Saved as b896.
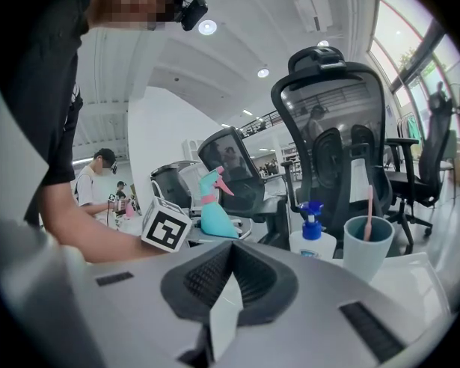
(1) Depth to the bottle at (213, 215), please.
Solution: about 243mm
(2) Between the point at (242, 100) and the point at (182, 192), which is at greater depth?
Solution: the point at (242, 100)
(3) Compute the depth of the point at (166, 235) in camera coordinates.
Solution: about 158mm
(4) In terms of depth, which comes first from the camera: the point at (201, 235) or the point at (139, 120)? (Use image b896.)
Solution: the point at (201, 235)
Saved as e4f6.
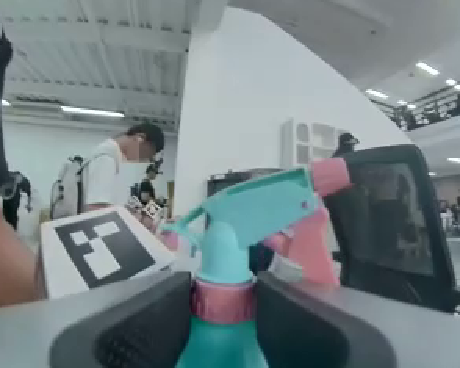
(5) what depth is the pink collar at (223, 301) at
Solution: about 102mm
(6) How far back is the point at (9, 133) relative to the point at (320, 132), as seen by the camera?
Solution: about 755mm
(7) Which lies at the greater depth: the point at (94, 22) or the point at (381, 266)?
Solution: the point at (94, 22)
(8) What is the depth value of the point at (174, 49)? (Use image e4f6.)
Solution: about 2259mm
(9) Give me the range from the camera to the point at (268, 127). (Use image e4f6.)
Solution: about 2825mm
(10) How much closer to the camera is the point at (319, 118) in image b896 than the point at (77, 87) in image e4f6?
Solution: 3116mm
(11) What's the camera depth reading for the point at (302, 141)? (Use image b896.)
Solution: about 397mm
